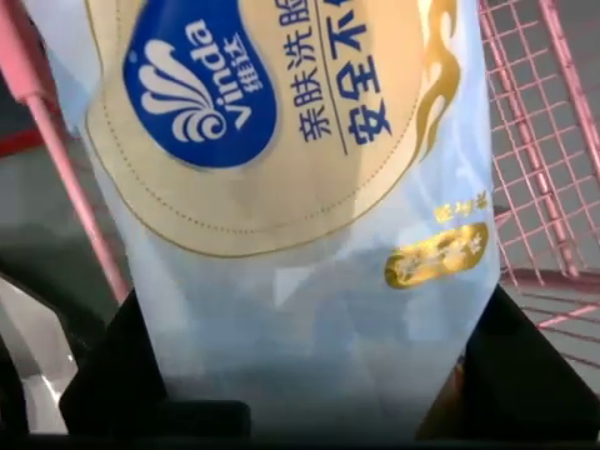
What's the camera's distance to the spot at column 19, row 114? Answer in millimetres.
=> 718 millimetres from the camera.
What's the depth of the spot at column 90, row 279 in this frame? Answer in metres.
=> It's about 0.863 metres away.
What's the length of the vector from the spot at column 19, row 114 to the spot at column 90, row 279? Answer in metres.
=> Looks like 0.359 metres.
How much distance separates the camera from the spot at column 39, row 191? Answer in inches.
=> The spot at column 39, row 191 sits about 32.3 inches away.
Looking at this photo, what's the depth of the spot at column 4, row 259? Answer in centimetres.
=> Depth: 82.5 centimetres.
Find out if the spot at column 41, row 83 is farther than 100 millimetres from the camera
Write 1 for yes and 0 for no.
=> 1
